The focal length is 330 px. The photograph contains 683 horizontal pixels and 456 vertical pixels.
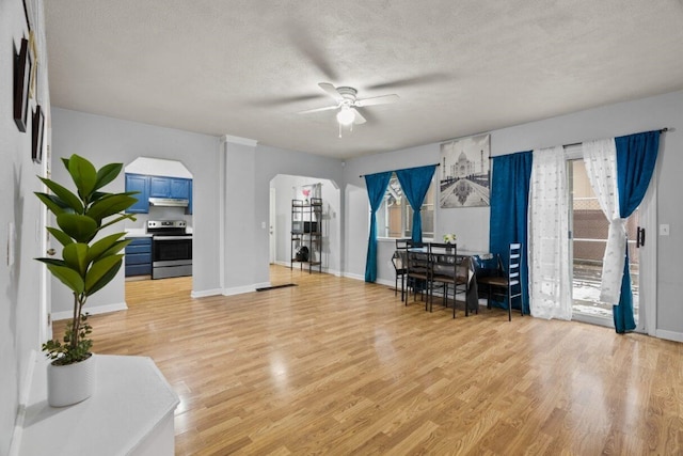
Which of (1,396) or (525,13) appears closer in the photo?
(1,396)

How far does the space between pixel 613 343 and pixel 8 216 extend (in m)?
4.69

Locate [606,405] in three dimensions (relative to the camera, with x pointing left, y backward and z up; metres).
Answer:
(-1.83, -2.26, -1.22)

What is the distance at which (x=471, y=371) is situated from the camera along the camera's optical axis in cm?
275

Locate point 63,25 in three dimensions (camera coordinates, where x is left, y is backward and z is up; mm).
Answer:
(2033, -2400, 1483)

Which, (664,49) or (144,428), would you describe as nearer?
(144,428)

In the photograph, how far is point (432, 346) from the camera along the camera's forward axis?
129 inches

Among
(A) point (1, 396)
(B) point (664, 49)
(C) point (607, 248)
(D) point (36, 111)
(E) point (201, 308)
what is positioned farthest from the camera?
(E) point (201, 308)

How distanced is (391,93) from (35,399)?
3548 mm

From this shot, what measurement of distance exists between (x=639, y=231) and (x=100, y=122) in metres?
6.83

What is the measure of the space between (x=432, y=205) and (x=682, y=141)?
316 cm

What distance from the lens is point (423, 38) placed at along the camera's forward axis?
2527mm

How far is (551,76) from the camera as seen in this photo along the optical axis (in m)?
3.12

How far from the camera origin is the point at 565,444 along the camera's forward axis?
6.13 feet

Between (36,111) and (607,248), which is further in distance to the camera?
(607,248)

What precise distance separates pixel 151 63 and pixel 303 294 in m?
3.86

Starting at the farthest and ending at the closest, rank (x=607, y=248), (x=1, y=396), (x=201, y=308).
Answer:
(x=201, y=308), (x=607, y=248), (x=1, y=396)

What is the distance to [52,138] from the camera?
13.6 feet

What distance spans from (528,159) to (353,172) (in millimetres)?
3583

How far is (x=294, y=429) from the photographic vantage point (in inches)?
77.9

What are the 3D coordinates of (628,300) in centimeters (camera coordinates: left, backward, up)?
(-324, -371, -82)

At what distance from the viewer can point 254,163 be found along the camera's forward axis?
5.86 m

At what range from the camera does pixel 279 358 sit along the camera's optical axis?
2986 millimetres
